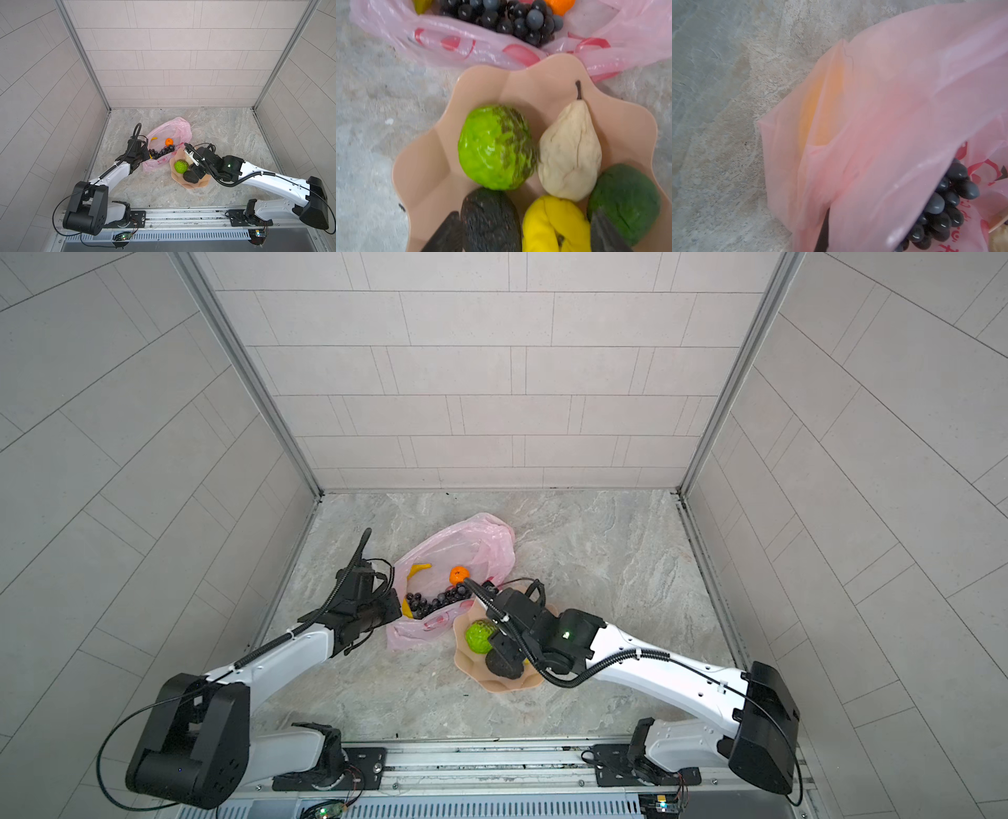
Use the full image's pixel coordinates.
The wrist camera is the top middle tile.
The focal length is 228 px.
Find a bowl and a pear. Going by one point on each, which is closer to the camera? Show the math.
Bowl: pixel (627, 121), depth ≈ 23.2 cm
Pear: pixel (569, 153), depth ≈ 20.9 cm
Depths: 20.9 < 23.2
Answer: pear
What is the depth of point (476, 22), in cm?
25.7
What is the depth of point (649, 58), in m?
0.225
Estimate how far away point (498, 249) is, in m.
0.191
